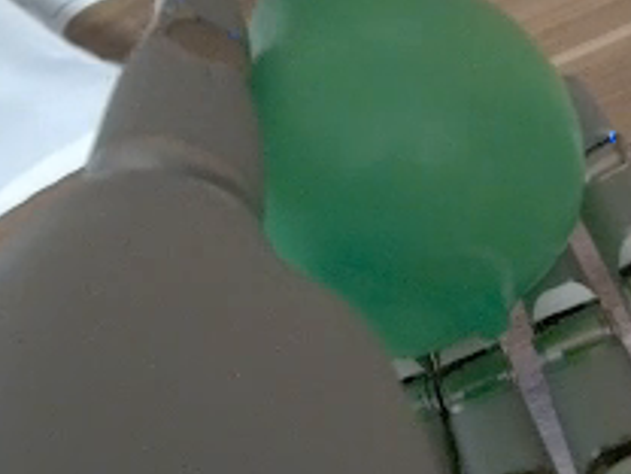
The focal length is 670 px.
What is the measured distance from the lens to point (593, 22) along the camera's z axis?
1.097 feet

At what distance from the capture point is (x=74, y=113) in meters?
0.289

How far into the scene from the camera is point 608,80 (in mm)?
398

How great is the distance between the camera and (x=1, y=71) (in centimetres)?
26.3

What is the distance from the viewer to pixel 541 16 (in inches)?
12.58

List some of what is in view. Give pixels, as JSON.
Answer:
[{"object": "whole green ball", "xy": [398, 135]}]
